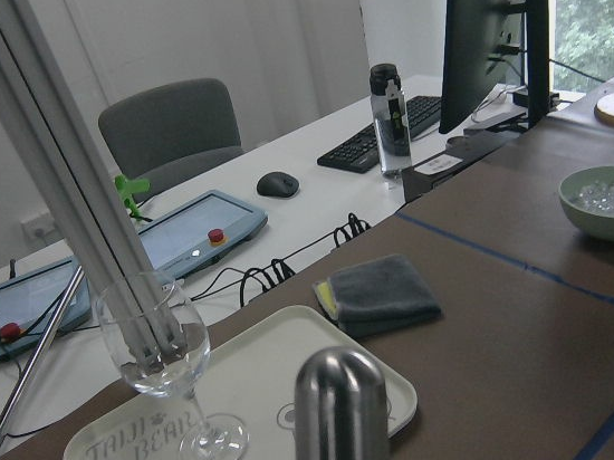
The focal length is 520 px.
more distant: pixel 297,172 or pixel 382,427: Pixel 297,172.
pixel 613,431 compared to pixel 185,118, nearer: Pixel 613,431.
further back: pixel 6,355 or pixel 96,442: Pixel 6,355.
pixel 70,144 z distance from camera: 0.455 m.
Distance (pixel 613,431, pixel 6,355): 0.855 m.
